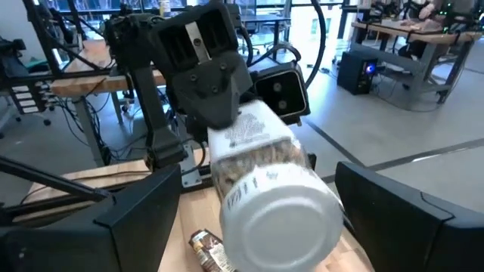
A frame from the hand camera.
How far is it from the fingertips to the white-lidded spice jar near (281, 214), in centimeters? 2.8 cm.
